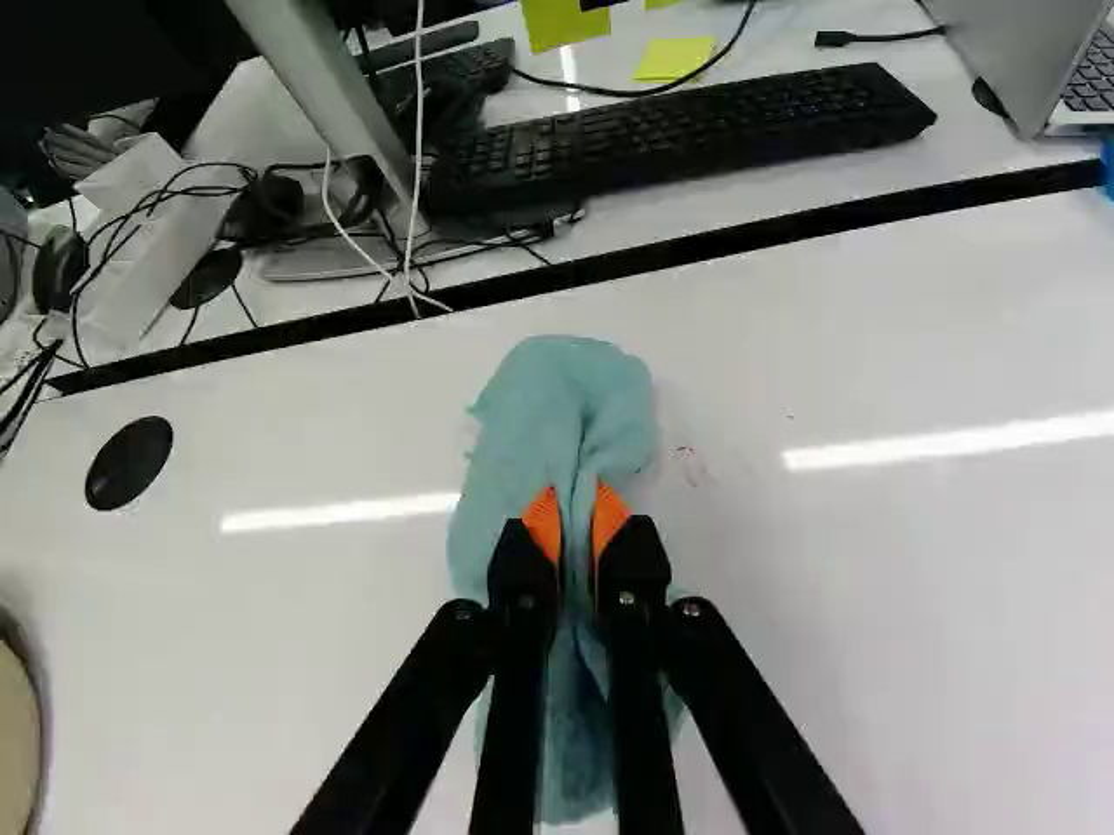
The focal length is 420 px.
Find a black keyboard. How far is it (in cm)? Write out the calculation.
Location: (771, 120)
Opposite edges: (431, 180), (912, 95)
Apparent size = √((912 - 431)² + (180 - 95)²) = 488 px
Physical size ≈ 43.3 cm
Depth = focal length × physical size / apparent size = 420 × 43.3 / 488 = 37.3 cm
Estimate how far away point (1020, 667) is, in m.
0.190
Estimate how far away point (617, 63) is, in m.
0.491
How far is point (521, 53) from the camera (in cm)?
54.9
